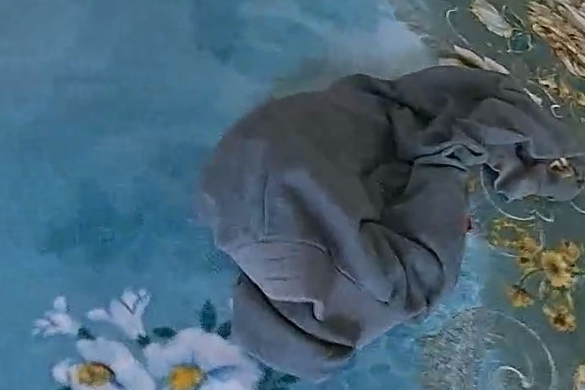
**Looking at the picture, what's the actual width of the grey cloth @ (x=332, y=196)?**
Roughly 21.0 cm.

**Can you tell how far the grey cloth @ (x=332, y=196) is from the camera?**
I'd estimate 35.0 cm.

